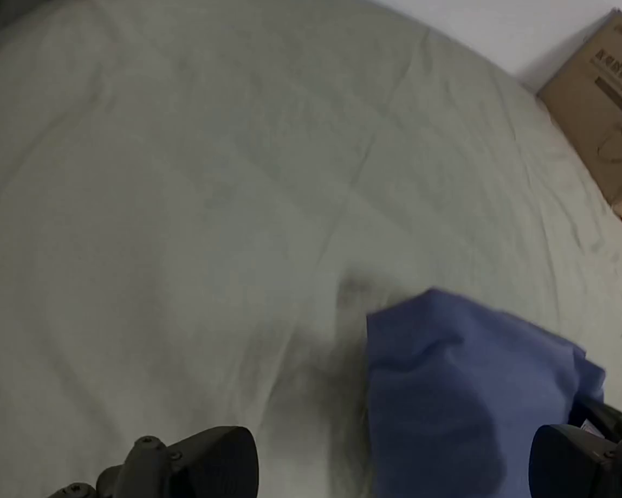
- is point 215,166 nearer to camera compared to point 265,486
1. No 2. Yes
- 1.
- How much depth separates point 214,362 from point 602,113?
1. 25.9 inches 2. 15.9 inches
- 2.
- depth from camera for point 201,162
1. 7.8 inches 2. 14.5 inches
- 1.
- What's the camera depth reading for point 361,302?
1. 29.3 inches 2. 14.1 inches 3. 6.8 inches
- 3.
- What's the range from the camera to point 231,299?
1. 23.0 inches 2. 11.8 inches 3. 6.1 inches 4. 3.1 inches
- 3.
